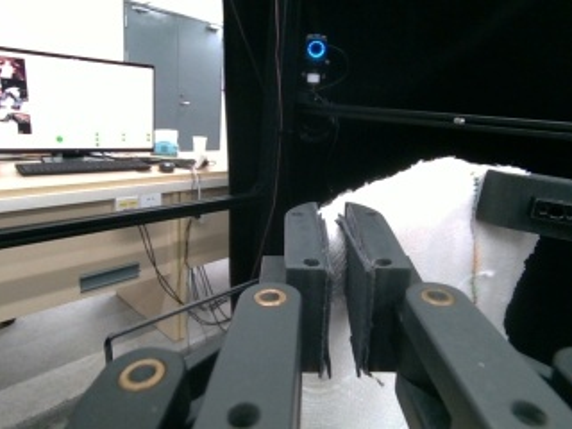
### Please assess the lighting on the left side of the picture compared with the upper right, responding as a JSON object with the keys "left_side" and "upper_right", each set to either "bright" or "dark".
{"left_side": "bright", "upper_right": "dark"}

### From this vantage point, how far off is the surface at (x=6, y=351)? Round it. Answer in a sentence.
The surface at (x=6, y=351) sits about 156 centimetres away.

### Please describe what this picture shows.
A dark grey robotic gripper is positioned at a piece of white fabric in front of a black backdrop, with a desk holding a computer monitor and keyboard visible on the left.

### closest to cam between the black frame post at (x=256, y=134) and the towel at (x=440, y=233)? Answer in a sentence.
The towel is nearer the lens.

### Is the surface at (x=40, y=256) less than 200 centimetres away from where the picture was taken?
Yes

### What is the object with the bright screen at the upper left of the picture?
A computer monitor

